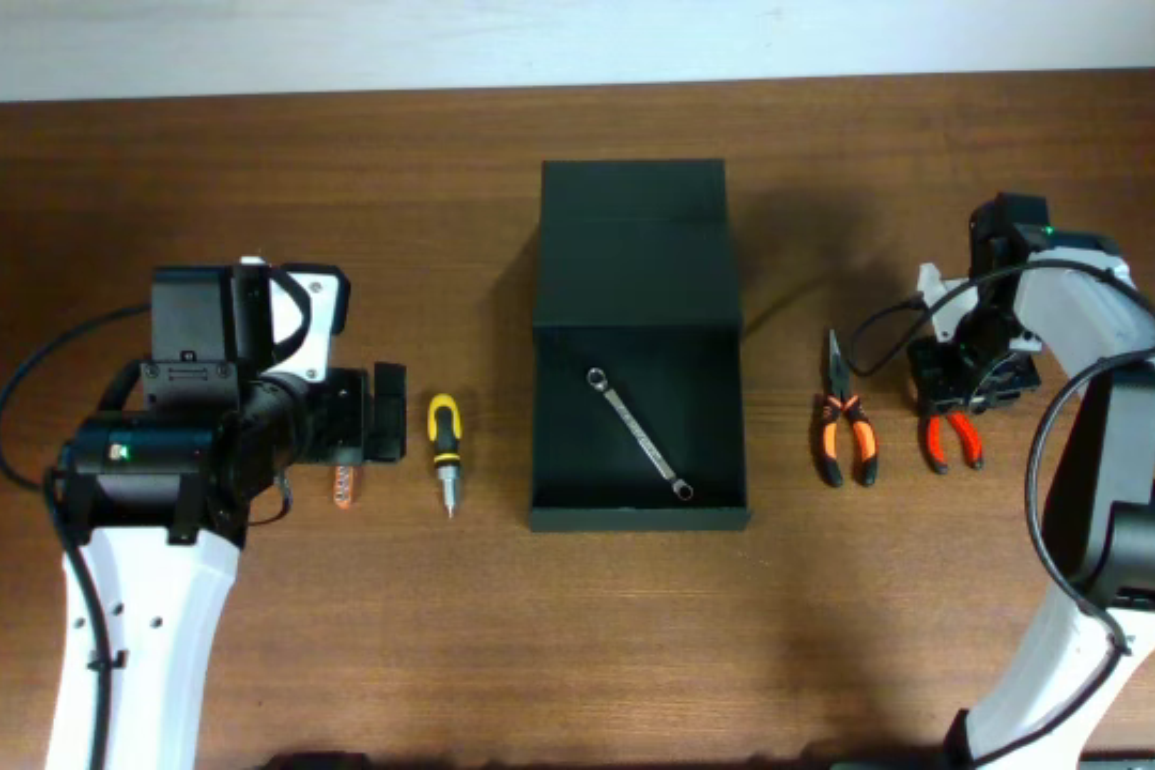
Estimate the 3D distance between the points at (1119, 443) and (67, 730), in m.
0.518
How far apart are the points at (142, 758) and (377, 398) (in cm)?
28.6
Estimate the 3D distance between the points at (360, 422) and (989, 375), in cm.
51.9
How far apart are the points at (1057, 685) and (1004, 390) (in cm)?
32.4
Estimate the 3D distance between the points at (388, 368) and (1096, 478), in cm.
43.0
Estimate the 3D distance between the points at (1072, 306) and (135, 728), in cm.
57.5
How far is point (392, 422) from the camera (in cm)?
65.0
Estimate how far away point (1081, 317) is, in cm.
60.9
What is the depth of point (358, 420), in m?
0.631
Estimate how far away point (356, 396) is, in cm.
62.9
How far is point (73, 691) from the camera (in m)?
0.416
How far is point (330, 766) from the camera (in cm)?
69.1
